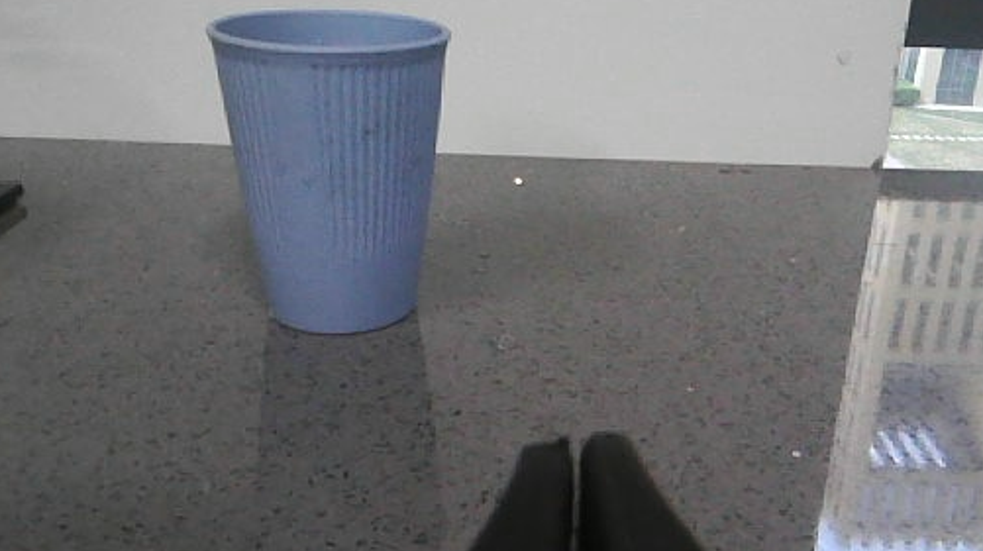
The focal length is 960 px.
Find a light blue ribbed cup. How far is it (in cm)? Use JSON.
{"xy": [328, 91], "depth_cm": 30.5}
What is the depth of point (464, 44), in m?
0.571
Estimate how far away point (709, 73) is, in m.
0.573
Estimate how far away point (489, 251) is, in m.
0.442
